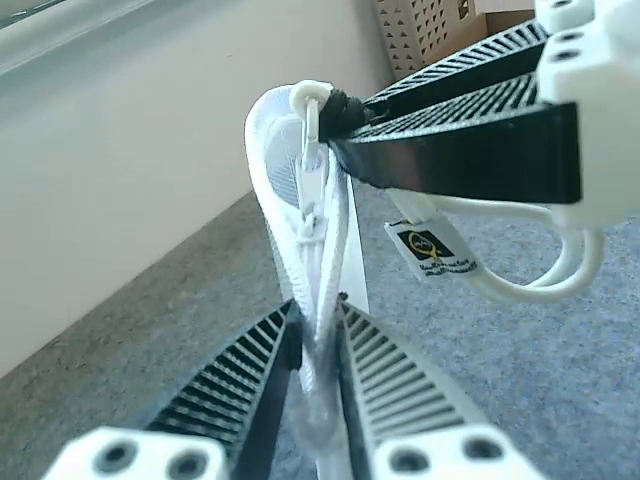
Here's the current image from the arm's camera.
Q: How far does the light perforated box located at (424,25) lie from the point of view of this shot?
A: ~67.6 cm.
Q: Report the depth value at point (481,433).
A: ~7.5 cm.
Q: How far off is the light perforated box located at (424,25) from point (154,137)?
A: ~43.1 cm.
Q: which of point (28,126) and point (225,129) does the camera see from farther away
A: Point (225,129).
